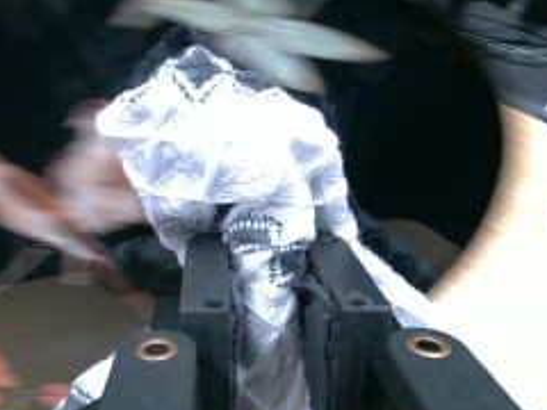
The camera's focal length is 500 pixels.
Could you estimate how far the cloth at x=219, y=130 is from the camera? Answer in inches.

3.3

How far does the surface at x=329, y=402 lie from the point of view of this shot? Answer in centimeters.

7.7

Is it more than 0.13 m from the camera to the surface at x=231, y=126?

No

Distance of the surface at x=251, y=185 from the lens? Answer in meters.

0.084

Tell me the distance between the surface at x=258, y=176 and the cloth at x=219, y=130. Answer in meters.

0.010

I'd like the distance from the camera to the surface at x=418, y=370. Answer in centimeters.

6.4

